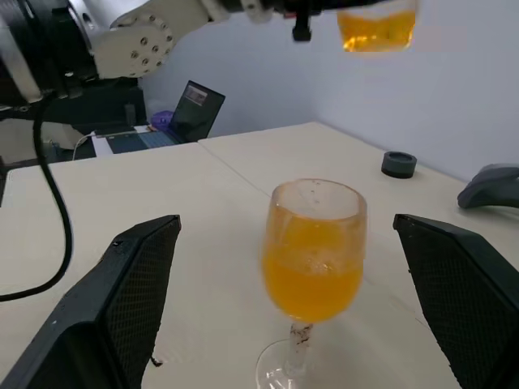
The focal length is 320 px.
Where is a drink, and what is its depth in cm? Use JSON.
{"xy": [312, 258], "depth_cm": 18.9}
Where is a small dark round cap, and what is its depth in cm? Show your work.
Location: (399, 165)
Opposite edges: (383, 161), (414, 168)
Size in the image = √((414 - 383)² + (168 - 161)²) = 32 px
Real size ≈ 6.1 cm
Distance = focal length × real size / size in the image = 320 × 6.1 / 32 = 61.0 cm
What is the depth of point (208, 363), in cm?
28.1
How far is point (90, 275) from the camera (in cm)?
6.6
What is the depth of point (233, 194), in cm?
55.6
